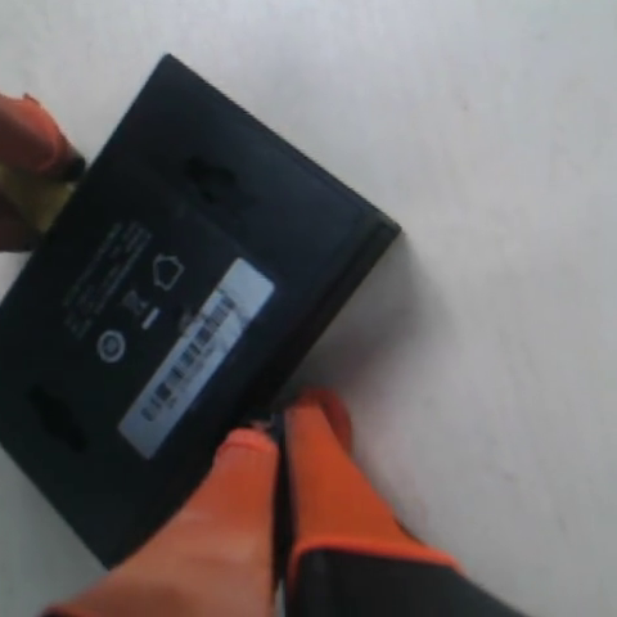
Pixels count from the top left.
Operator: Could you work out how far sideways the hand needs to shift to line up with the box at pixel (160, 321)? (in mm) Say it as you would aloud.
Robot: Twenty-two millimetres to the left
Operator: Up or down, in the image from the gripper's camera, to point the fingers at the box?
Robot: Up
